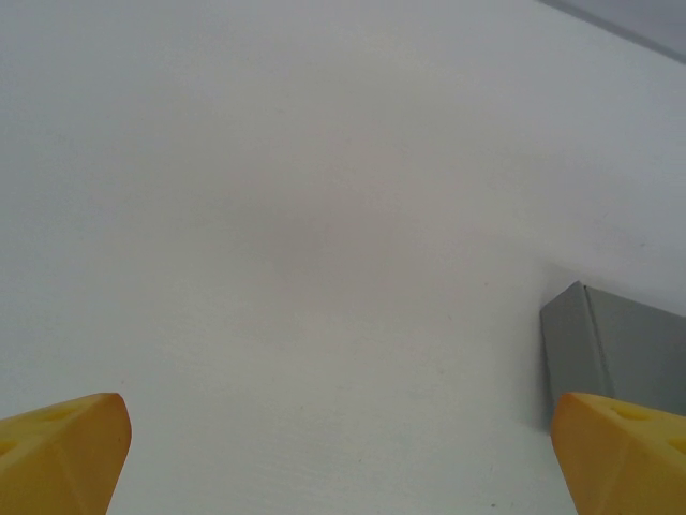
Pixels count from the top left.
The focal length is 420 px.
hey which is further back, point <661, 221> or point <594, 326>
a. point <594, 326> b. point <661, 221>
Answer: b
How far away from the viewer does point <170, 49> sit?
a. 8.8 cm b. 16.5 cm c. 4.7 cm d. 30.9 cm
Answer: d
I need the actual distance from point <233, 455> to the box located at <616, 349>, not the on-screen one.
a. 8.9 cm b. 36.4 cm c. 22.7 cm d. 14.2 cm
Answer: c
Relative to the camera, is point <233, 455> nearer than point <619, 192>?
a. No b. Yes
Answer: b
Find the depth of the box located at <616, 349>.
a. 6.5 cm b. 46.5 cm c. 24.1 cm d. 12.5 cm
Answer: c
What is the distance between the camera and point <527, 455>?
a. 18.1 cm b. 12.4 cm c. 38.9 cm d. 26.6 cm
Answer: d
